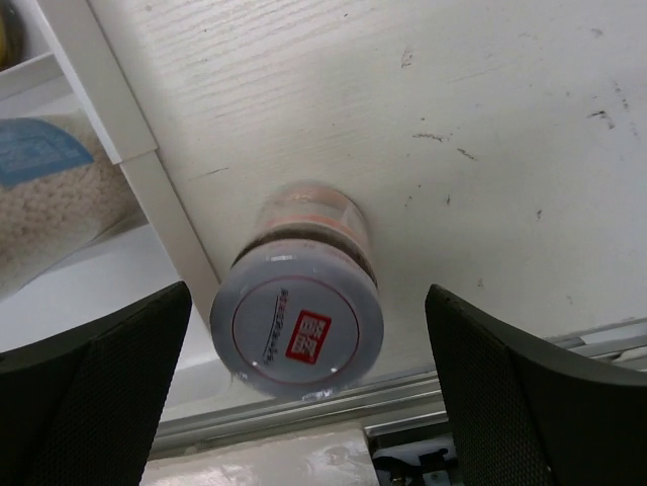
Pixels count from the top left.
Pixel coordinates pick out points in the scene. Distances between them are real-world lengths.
What distance is there between pixel (466, 25) and pixel (112, 146)? Tell me briefly.
Answer: Just about 16.9 centimetres.
How far is pixel (99, 287) located from pixel (528, 146)? Tell me briefly.
Answer: ~25.4 centimetres
Estimate the real-world distance between pixel (409, 204) and pixel (221, 448). Answer in a sentence.
Answer: I'd say 22.3 centimetres.
how much deeper in the frame is pixel (409, 204) than pixel (466, 25)
Tell me briefly.
Answer: By about 3.3 centimetres.
Where along the depth axis is pixel (577, 113), counting from the camera? Tell me briefly.
Answer: Estimated at 19.6 centimetres.
From the camera, how far is pixel (221, 448)? Tell me briefly.
Answer: Somewhere near 29.0 centimetres.
